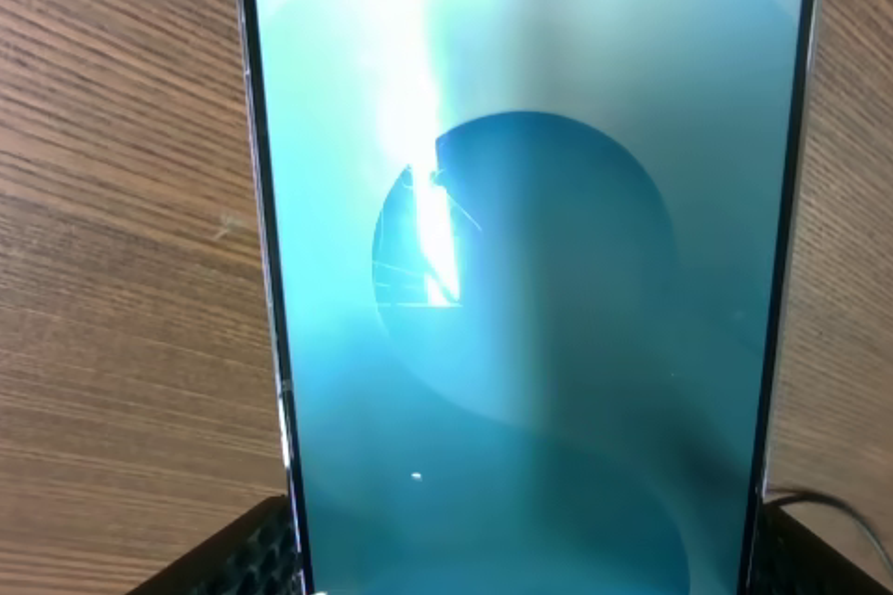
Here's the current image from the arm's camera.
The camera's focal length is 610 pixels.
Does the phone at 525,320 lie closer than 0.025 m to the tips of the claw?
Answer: No
